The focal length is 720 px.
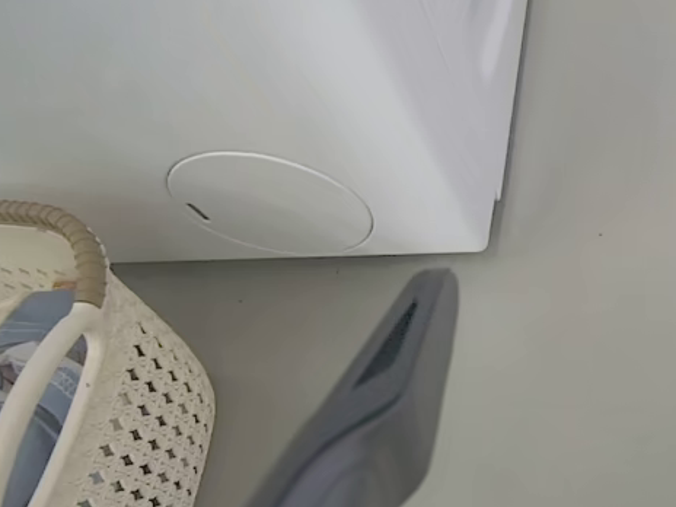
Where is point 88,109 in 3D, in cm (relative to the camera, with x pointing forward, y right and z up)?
(35.9, -10.6, 6.5)

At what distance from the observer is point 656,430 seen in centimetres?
33.4

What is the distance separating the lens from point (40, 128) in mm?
382

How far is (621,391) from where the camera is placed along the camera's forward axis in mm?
350

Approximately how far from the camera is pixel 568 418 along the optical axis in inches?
14.07

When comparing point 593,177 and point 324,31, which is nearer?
point 324,31

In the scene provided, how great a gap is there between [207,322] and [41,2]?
0.234 meters

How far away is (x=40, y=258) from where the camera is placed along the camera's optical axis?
0.423m

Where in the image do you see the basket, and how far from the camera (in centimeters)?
(139,437), 37.1 centimeters

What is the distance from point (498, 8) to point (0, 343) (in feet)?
1.011

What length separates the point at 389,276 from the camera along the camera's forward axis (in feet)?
1.463

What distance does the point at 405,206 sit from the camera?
1.237ft

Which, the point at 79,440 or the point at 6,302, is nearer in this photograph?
the point at 79,440

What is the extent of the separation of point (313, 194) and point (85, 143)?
107mm

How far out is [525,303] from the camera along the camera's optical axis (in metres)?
0.397

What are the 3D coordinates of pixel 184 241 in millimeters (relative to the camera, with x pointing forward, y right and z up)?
(468, -85, 9)

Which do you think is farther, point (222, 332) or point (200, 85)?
point (222, 332)

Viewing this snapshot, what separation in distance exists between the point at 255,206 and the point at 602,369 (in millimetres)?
202
